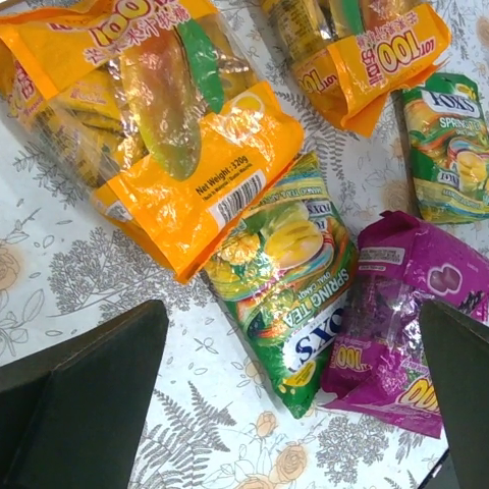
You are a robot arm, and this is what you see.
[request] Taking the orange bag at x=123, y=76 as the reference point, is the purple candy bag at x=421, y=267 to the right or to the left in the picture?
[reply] right
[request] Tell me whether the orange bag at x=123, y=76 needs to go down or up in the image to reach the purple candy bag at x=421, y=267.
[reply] down
